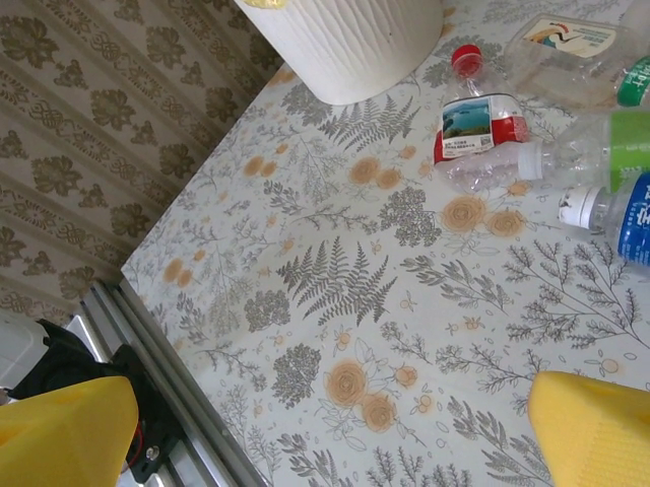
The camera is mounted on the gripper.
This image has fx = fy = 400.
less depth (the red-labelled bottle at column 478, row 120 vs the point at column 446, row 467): point at column 446, row 467
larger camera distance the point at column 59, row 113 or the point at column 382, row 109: point at column 59, row 113
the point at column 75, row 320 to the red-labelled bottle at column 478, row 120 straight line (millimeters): 707
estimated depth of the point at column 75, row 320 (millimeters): 685
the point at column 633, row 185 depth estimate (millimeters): 255
